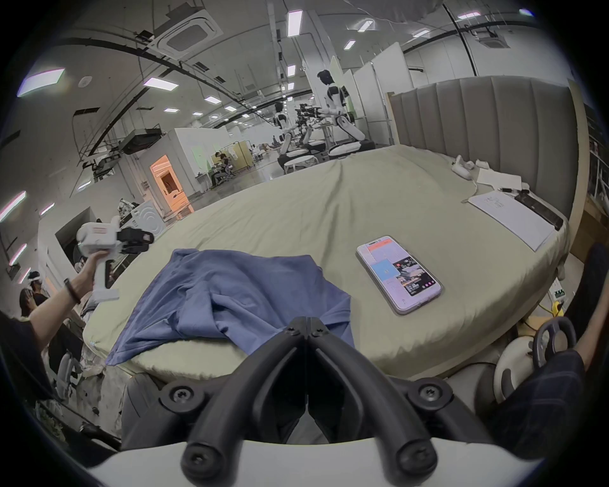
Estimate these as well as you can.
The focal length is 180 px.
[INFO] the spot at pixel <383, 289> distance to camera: 0.23 m
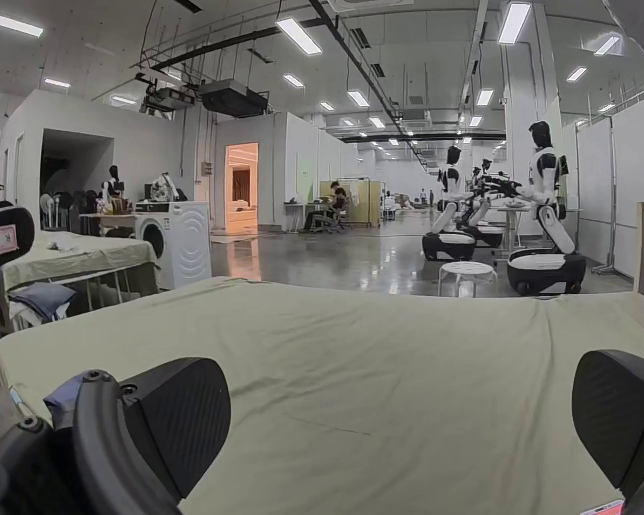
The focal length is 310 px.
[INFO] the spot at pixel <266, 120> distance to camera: 7.66 m
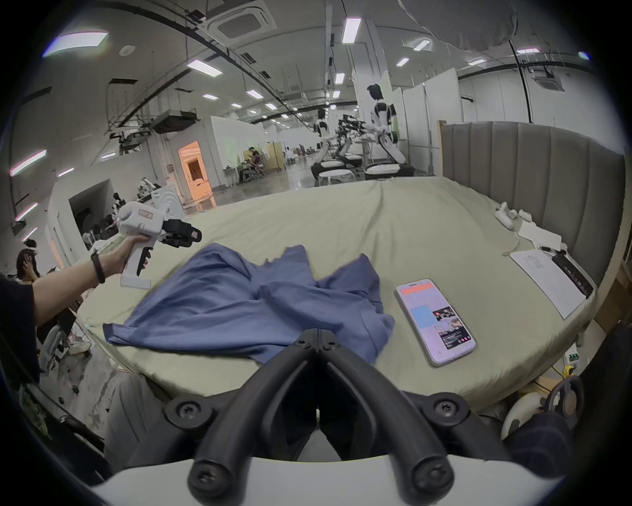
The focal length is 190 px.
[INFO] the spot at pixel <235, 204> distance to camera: 1.14 m
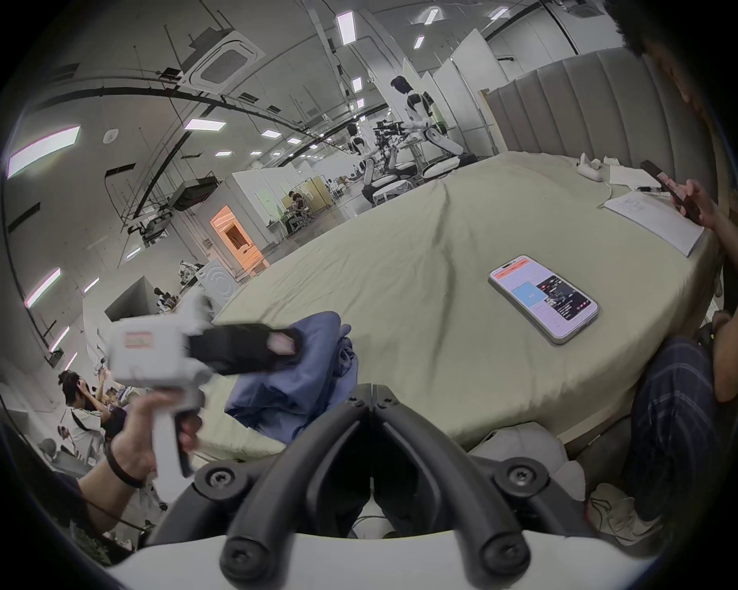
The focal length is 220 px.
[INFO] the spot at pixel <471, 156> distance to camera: 2.04 m
